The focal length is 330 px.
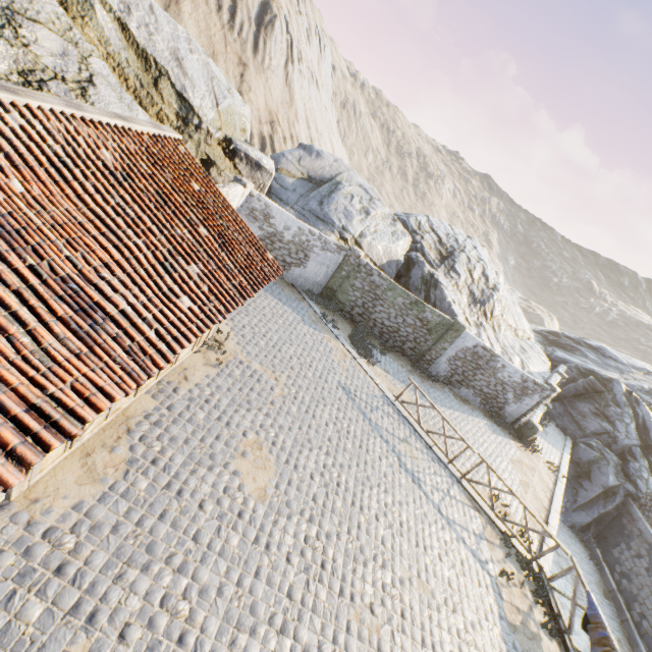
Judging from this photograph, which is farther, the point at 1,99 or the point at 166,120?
the point at 166,120

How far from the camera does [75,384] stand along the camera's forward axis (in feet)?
11.0

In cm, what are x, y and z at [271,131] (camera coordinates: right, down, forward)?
(-535, -1904, 3198)

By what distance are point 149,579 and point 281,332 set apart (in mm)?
8485

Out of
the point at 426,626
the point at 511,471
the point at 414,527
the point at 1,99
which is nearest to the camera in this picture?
the point at 1,99

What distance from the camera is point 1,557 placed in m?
4.39

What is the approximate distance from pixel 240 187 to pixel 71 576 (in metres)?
13.1

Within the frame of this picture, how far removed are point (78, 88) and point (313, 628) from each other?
14647 mm

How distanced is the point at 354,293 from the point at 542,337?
2729 cm

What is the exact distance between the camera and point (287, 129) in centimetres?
3438

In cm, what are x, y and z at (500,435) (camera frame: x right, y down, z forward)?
(885, 555, 1652)

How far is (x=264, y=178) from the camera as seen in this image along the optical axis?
15719 mm

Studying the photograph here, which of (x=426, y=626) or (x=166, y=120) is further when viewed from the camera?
(x=166, y=120)

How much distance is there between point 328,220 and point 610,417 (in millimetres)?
22459

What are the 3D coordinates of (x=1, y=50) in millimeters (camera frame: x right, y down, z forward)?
(-8390, -7126, 8430)

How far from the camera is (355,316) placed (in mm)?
17094

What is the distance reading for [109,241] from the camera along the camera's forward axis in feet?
15.5

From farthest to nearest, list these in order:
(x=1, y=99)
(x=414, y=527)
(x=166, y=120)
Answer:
(x=166, y=120)
(x=414, y=527)
(x=1, y=99)

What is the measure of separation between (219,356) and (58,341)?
629 centimetres

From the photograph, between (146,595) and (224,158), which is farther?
(224,158)

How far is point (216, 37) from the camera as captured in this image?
95.6 feet

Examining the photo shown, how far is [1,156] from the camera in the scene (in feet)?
13.3

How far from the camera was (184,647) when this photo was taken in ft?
15.4
